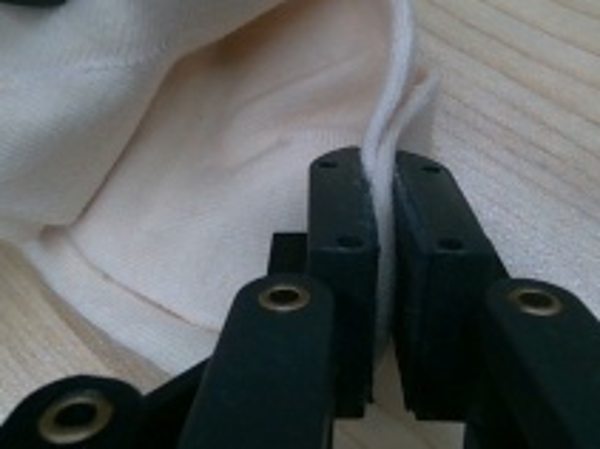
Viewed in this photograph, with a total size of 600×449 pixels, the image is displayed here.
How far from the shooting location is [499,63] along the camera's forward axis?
12.9 centimetres

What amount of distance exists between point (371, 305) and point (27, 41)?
2.25 inches

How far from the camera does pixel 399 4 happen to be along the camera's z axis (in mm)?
117

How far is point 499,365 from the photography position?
65 millimetres

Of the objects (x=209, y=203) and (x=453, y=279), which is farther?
(x=209, y=203)

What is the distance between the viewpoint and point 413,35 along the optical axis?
11.2 cm

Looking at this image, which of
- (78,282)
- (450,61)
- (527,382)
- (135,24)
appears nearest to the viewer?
(527,382)

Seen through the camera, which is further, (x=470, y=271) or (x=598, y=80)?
(x=598, y=80)

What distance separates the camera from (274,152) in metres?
0.11

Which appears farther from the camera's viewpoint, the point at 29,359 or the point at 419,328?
the point at 29,359

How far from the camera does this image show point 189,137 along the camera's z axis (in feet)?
0.38

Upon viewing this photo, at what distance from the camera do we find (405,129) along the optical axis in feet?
0.34

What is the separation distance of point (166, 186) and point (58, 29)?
0.04 m

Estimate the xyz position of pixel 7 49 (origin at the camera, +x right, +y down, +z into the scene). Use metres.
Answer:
(-0.040, -0.024, 0.084)

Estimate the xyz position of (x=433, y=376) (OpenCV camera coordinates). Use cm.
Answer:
(1.6, 1.8, 7.6)

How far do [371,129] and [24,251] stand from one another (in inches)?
2.71

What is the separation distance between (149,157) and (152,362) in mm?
37

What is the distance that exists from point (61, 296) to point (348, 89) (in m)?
0.06

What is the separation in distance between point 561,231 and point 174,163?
0.07m

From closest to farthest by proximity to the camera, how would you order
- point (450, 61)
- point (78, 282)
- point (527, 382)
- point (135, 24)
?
point (527, 382) → point (135, 24) → point (78, 282) → point (450, 61)

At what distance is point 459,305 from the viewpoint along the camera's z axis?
7.4cm

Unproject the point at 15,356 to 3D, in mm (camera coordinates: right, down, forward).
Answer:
(-52, 24, 117)

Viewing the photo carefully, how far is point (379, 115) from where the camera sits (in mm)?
99
